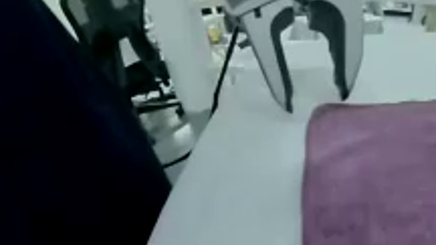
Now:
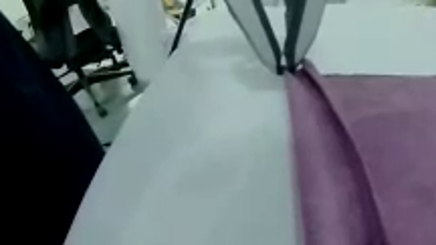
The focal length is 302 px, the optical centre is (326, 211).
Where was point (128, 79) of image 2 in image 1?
[175, 110]
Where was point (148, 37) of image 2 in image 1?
[195, 70]
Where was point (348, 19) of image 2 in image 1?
[394, 48]
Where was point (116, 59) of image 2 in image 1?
[163, 91]
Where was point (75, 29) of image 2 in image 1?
[126, 61]
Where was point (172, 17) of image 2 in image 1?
[218, 51]
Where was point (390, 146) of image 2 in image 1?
out of view
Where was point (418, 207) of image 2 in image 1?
out of view
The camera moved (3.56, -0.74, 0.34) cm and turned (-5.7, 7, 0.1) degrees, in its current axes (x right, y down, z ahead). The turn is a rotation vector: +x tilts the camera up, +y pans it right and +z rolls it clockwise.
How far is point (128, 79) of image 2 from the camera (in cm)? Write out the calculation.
Same point in image 1: (175, 110)
Lens distortion: too large to triangulate
Depth ≈ 184.3 cm
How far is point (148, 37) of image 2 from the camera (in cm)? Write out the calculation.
Same point in image 1: (195, 70)
Lens distortion: too large to triangulate
Depth ≈ 160.9 cm
